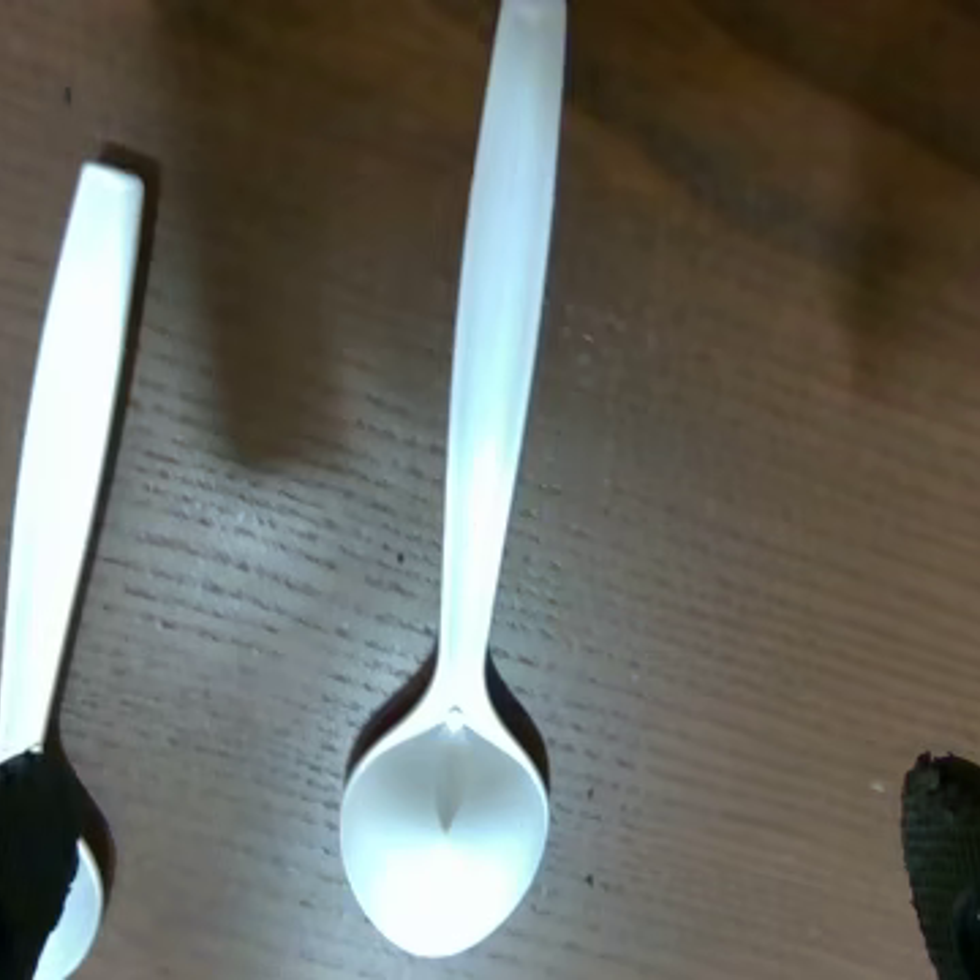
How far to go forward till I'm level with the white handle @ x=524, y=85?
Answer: The forward distance from the fingertips along the tool axis to the white handle @ x=524, y=85 is 2.2 inches.
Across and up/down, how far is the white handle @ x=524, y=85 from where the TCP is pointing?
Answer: Lining the jaws up with the white handle @ x=524, y=85 requires a translation of 0.3 inches right and 2.7 inches up.
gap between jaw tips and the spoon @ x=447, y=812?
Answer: Distance from the claw tips to the spoon @ x=447, y=812 is estimated at 2.4 inches.
